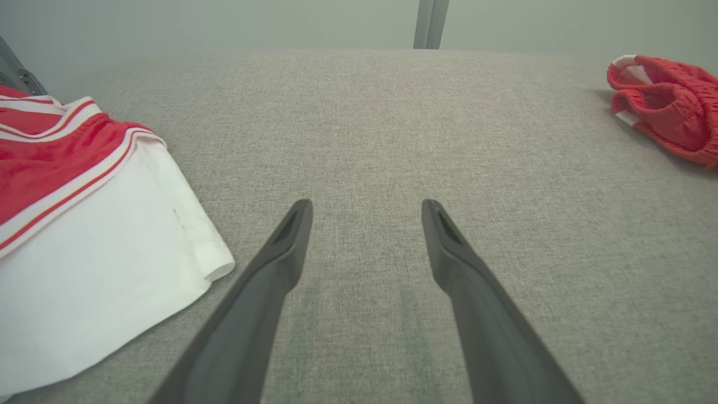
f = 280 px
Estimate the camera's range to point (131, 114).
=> Around 23 centimeters.
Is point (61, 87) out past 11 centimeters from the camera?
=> Yes.
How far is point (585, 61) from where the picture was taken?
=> Around 32 centimeters.
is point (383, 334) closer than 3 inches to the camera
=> No.
